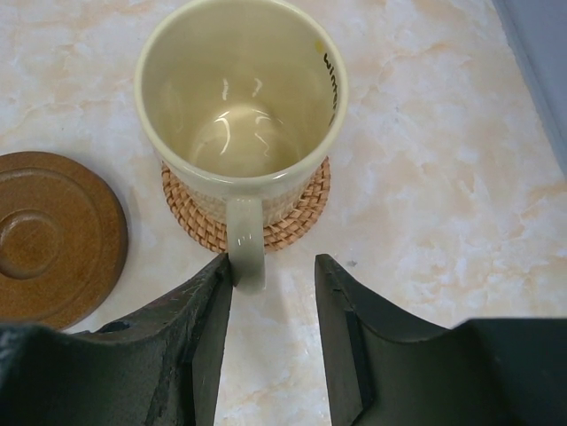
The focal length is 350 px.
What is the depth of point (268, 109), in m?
0.202
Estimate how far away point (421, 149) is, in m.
0.241
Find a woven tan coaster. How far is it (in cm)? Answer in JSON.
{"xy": [209, 232], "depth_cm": 21.3}
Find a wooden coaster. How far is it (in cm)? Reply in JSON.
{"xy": [64, 231], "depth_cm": 20.0}
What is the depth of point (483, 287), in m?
0.227
